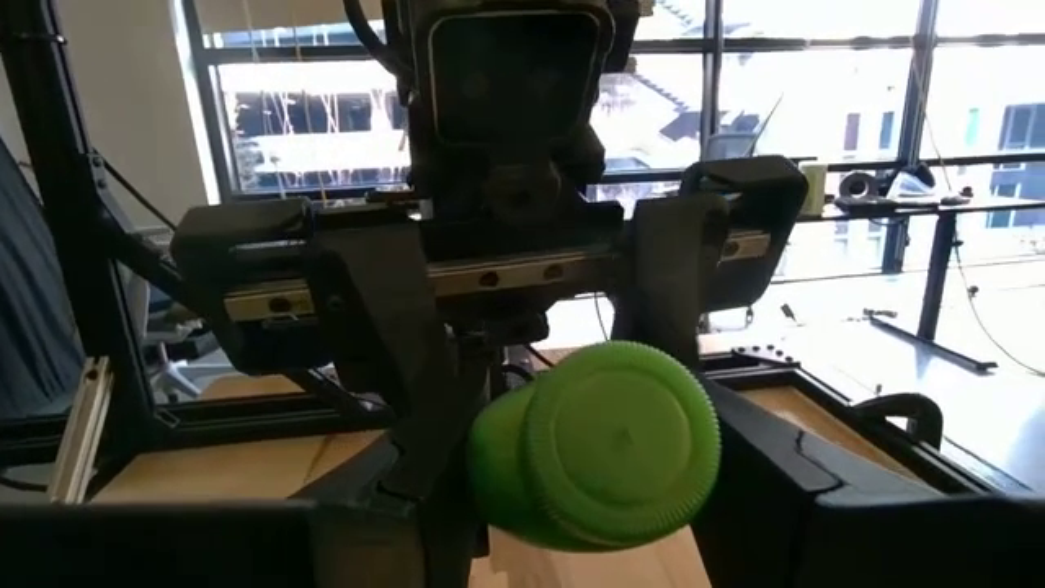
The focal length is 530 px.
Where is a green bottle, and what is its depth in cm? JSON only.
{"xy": [593, 443], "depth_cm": 6.7}
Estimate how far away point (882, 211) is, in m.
2.345
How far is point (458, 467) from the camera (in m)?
0.075
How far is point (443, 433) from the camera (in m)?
0.073
